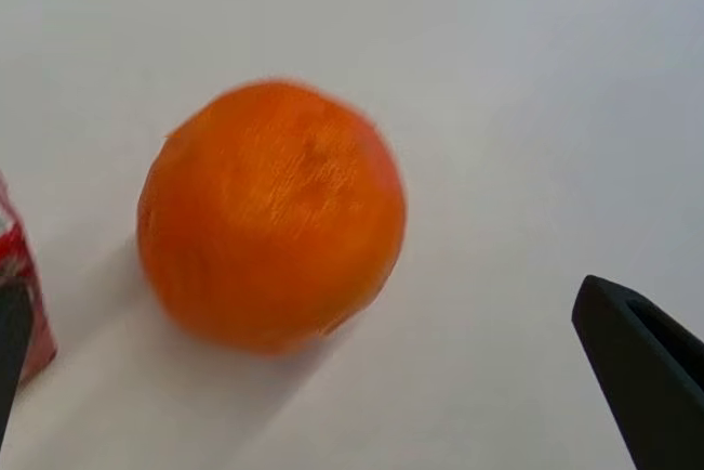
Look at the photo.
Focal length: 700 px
Prompt: Measure the width of the orange from the image.
[A] 6.3 inches [B] 3.0 inches [C] 1.4 inches
Response: [B]

